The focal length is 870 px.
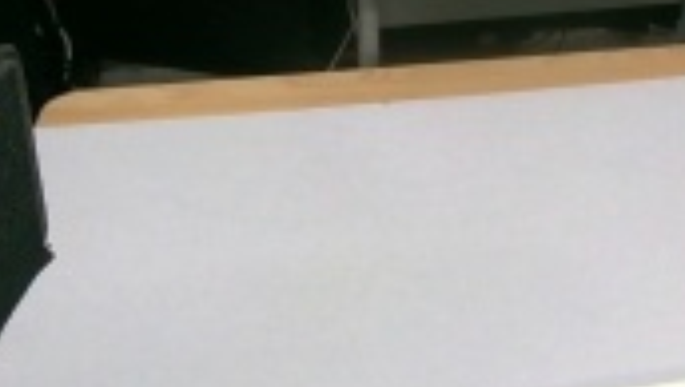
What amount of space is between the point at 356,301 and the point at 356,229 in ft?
0.168

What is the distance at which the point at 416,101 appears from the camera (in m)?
0.485

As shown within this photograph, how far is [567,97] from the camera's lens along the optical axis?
480 millimetres

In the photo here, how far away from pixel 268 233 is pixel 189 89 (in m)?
0.219

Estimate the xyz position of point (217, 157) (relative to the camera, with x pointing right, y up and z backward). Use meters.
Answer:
(-0.062, 0.018, -0.432)

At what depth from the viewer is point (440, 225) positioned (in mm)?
369

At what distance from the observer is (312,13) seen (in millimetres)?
2236

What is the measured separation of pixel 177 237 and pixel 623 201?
7.64 inches

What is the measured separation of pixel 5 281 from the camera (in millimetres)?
90

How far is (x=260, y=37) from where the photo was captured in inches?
88.93

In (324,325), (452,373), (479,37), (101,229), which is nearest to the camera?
(452,373)

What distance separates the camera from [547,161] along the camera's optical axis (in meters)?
0.415

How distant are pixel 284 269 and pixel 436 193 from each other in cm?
8.6

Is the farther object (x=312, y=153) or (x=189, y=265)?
(x=312, y=153)

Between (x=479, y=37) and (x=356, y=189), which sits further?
(x=479, y=37)

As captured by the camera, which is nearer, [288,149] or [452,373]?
[452,373]

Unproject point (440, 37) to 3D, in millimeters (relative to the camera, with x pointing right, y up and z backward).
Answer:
(243, 387, -2124)

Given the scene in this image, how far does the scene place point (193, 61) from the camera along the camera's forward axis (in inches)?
90.22

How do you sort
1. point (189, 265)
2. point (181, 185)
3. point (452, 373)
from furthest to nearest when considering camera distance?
point (181, 185) → point (189, 265) → point (452, 373)

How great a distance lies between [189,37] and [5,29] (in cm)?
77.2

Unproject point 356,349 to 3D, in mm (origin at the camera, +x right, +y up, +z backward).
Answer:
(5, -52, -300)

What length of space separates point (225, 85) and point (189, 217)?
19.4 cm

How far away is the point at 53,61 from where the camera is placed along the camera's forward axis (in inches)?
77.51
